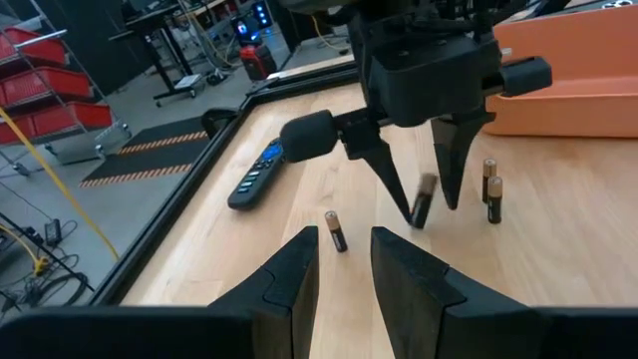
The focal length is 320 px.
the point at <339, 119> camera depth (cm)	22.8
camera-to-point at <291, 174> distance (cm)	41.0
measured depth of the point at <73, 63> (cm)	310.3
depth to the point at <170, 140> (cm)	296.2
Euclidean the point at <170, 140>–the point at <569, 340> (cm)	327.6
